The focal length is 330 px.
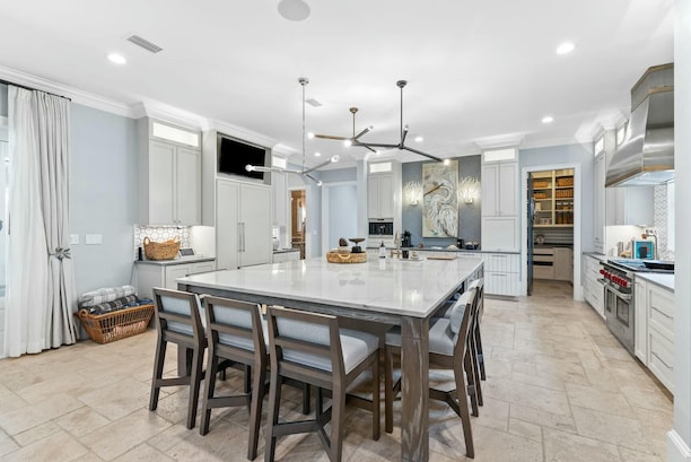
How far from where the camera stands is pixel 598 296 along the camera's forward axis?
4489 mm

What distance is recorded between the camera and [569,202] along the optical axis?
742cm

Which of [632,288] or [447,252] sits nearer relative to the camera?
[632,288]

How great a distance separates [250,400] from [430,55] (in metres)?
3.06

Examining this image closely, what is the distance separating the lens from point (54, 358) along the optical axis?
320 cm

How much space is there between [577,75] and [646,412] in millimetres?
2997

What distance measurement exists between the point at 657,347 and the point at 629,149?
193 centimetres

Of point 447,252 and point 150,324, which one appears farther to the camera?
point 447,252

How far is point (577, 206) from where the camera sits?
553 cm

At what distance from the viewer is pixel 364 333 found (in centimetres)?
196

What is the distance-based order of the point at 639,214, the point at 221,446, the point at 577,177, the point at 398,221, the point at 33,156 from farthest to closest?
the point at 398,221
the point at 577,177
the point at 639,214
the point at 33,156
the point at 221,446

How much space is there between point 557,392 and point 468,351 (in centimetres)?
98

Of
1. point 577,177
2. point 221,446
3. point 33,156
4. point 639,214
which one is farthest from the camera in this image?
point 577,177

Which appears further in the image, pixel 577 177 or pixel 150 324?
pixel 577 177

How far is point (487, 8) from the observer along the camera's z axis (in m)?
2.32

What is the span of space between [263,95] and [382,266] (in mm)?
2383

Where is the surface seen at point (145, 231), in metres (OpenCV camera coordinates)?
(-2.67, 0.00, 4.44)

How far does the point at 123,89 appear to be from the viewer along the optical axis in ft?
12.1

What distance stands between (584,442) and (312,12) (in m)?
3.23

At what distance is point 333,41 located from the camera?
2.74m

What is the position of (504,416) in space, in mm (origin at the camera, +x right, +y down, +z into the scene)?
(1036, 1210, 2152)

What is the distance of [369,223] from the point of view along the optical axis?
7017mm

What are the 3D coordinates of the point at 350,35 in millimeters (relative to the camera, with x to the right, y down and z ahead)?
(41, -1556, 2657)
